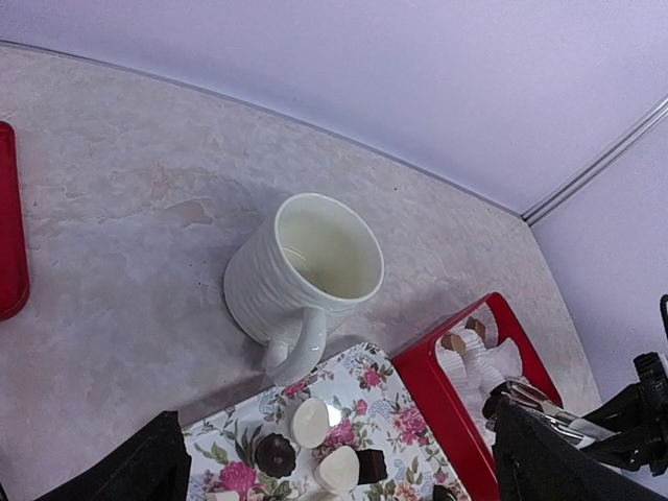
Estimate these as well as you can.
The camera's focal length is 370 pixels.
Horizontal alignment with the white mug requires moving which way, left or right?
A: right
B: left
B
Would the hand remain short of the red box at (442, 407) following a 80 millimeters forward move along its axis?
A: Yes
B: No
A
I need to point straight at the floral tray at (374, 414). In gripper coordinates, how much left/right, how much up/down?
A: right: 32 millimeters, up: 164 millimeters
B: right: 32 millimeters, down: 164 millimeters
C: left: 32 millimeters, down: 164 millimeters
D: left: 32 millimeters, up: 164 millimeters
B
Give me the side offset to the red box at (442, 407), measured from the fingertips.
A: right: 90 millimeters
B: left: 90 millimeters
A
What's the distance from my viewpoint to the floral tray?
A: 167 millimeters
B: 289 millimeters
B
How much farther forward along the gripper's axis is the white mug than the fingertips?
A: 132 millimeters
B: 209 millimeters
B
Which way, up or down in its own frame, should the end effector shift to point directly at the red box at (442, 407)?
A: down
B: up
A
